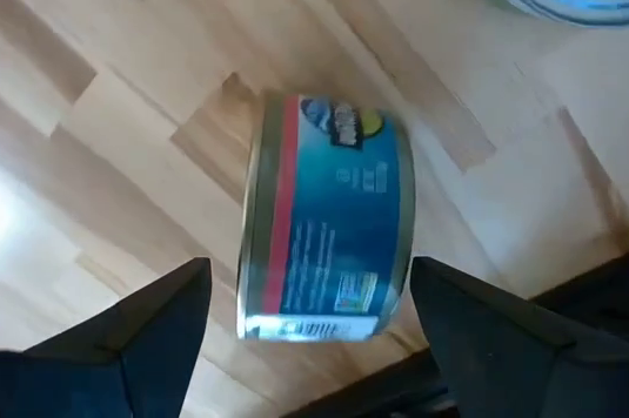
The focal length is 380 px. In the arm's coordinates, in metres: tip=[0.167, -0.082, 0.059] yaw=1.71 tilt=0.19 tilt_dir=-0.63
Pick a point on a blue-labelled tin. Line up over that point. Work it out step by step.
Blue-labelled tin: at (328, 218)
Going straight down, the gripper lands at: (316, 276)
Error right in the image ≈ 0.002 m
Error up in the image ≈ 0.020 m
Image right, in the arm's axes = (cos(yaw), sin(yaw)) = (cos(1.71), sin(1.71)) = (-0.139, 0.990)
Image up, in the arm's axes = (-sin(yaw), cos(yaw)) = (-0.990, -0.139)
Move = error right × image right + error up × image up = 0.002 × (-0.139, 0.990) + 0.020 × (-0.990, -0.139) = (-0.020, -0.001) m
New position = tip + move = (0.167, -0.082) + (-0.020, -0.001) = (0.147, -0.083) m
Length of the move = √((-0.020)² + (-0.001)²) = 0.02002 m
Lined up before moving (within 0.02 m)? 0.02002 ≥ 0.02, so no
